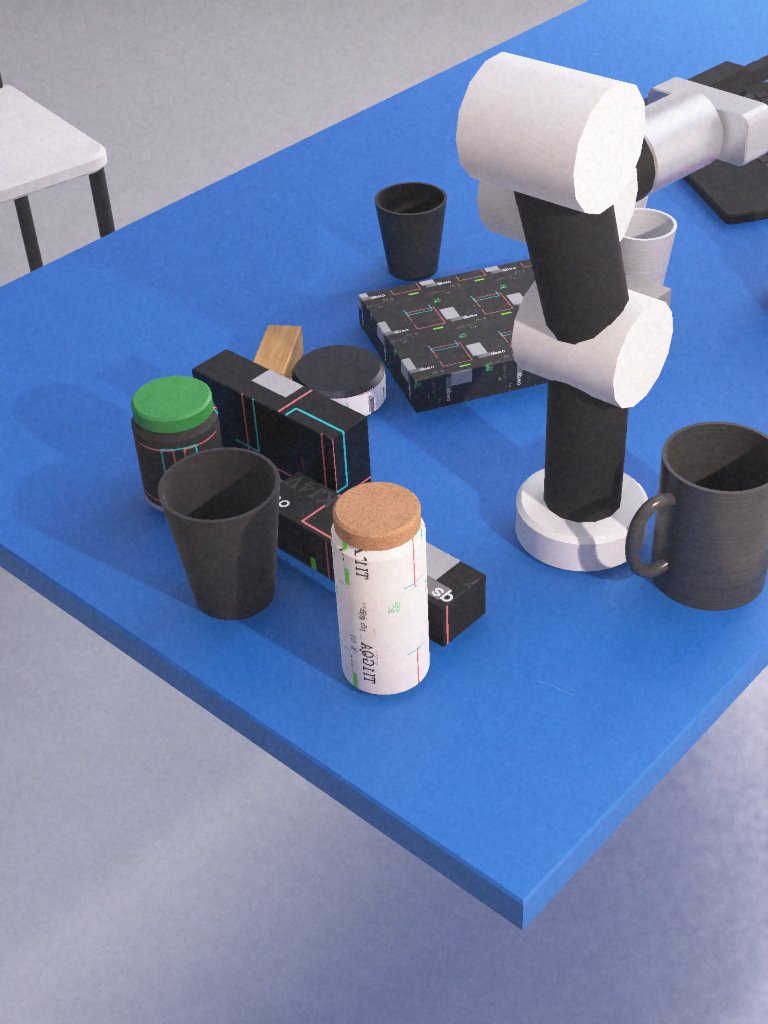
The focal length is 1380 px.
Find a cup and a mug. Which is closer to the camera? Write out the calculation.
Cup: at (411, 231), depth ~ 139.3 cm
Mug: at (706, 524), depth ~ 98.6 cm
Depths: 98.6 < 139.3
Answer: mug
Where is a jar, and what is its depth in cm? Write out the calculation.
Position in the image: (171, 426)
Opposite edges: (136, 448), (220, 432)
Span in the image = sqrt((220 - 136)**2 + (448 - 432)**2) = 86 px
Actual span ~ 6.8 cm
Distance from the camera = focal length * actual span / span in the image = 1380 * 6.8 / 86 = 109.1 cm
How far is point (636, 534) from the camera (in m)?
0.99
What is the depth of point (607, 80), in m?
0.81
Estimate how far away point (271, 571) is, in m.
1.04
